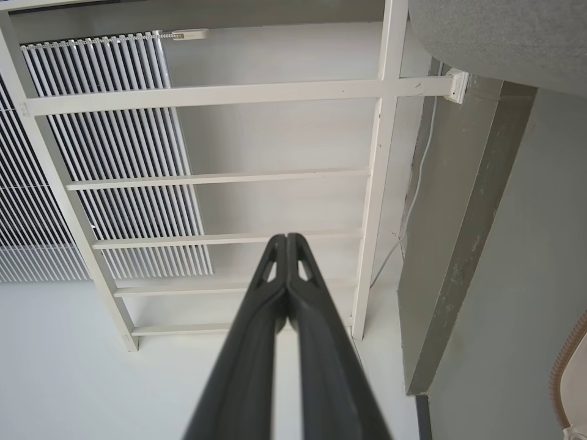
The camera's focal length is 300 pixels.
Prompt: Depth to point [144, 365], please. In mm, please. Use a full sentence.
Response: From the lens, point [144, 365] is about 1067 millimetres away.

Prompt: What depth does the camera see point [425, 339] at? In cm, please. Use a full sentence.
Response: Point [425, 339] sits 91.5 centimetres from the camera.

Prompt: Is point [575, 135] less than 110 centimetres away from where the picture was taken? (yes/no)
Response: yes

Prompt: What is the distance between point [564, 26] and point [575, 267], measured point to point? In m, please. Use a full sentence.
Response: A string stretched from point [564, 26] to point [575, 267] would measure 0.506 metres.

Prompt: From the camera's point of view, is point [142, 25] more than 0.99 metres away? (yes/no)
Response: no

